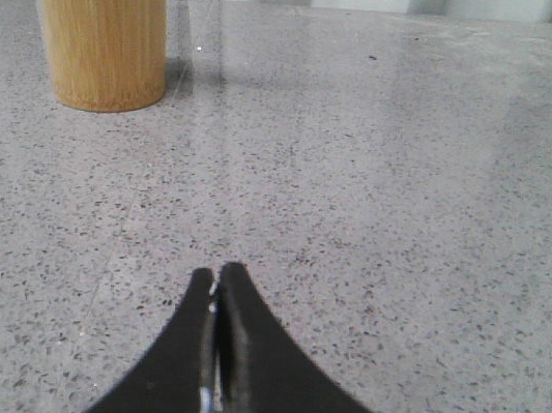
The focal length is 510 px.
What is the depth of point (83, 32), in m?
0.312
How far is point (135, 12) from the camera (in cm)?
31.4
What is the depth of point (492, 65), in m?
0.475
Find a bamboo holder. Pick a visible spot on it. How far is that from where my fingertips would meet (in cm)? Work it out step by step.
Where the fingertips would meet: pixel (230, 304), depth ≈ 11.7 cm
Bamboo holder: pixel (98, 16), depth ≈ 30.7 cm
Ahead = object depth - fingertip depth = 30.7 - 11.7 = 19.0 cm
Right of the fingertips ≈ -7.4 cm
Down from the fingertips ≈ -12.1 cm
Straight-line distance = sqrt(ahead^2 + right^2 + down^2) = sqrt(19.0^2 + (-7.4)^2 + (-12.1)^2) = 23.7 cm
